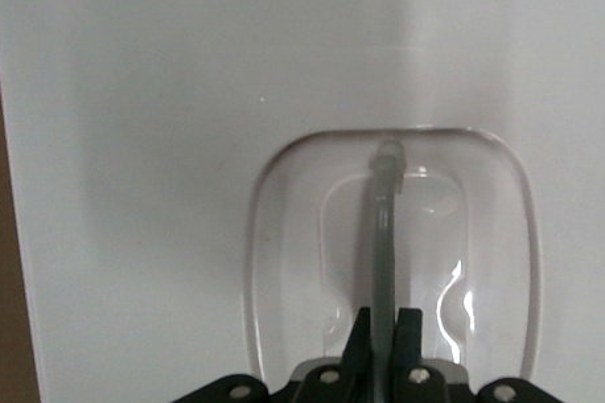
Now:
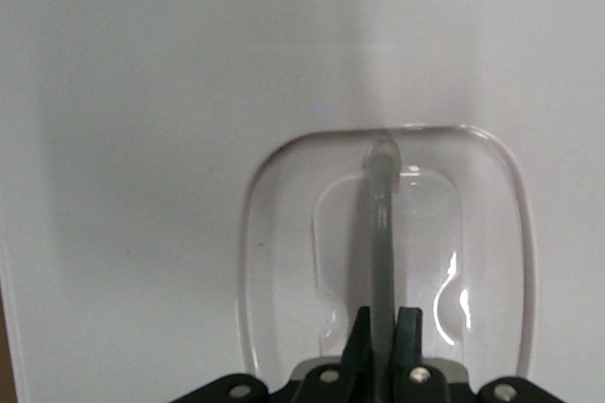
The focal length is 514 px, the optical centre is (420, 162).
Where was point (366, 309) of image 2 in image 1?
on the gripper
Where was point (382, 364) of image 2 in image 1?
on the gripper
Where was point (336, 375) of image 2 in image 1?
on the gripper
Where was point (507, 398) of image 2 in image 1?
on the gripper
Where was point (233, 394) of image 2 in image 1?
on the gripper
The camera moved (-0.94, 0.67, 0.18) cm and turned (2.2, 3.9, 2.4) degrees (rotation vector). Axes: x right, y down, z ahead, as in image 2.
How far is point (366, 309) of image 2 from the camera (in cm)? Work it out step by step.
Match in image 1: it moves with the camera, so can't triangulate
Depth ≈ 16.1 cm
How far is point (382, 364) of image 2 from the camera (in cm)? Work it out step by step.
Match in image 1: it moves with the camera, so can't triangulate
Depth ≈ 14.1 cm
